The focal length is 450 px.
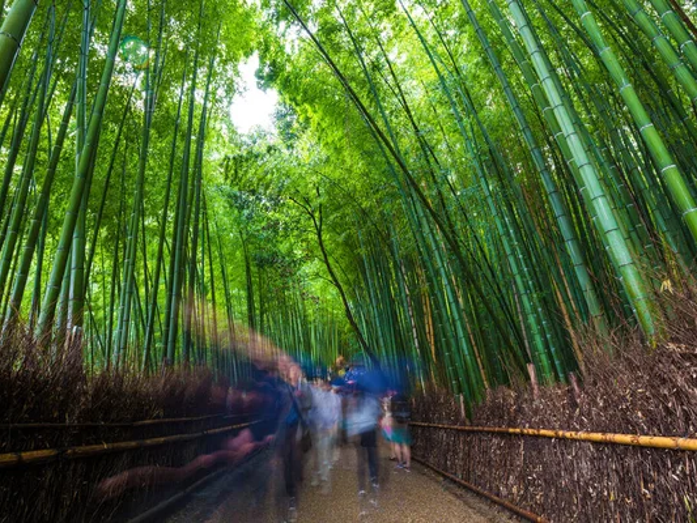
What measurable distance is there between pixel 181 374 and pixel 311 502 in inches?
57.4

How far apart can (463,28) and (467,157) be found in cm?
114

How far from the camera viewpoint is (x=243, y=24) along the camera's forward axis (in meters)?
4.65

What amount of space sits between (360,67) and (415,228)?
1.83 m

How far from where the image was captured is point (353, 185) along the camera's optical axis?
5.58 m

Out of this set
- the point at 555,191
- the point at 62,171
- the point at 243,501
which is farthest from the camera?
the point at 62,171

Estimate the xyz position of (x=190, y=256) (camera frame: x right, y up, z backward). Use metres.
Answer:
(-1.99, 0.06, -5.59)

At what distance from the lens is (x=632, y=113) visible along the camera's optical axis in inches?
69.6

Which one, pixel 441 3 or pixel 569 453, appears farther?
pixel 441 3

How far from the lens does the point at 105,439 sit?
2.24 metres

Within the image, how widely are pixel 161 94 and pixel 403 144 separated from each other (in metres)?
2.57

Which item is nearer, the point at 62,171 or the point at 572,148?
the point at 572,148

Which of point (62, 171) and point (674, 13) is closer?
point (674, 13)

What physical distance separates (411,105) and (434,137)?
557 mm

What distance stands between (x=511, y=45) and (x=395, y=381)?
557 cm

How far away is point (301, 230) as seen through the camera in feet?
24.2

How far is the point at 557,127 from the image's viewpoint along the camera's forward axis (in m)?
2.02

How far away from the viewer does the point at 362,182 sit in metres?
5.30

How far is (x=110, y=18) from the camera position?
3.73m

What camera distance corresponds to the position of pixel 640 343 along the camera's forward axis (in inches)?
63.8

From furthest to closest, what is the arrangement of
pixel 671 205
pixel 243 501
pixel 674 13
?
pixel 243 501 > pixel 671 205 > pixel 674 13

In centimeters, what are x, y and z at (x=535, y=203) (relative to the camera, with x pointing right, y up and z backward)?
(140, 44, -340)

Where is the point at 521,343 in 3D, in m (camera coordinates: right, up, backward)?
(1.19, -0.57, -3.13)
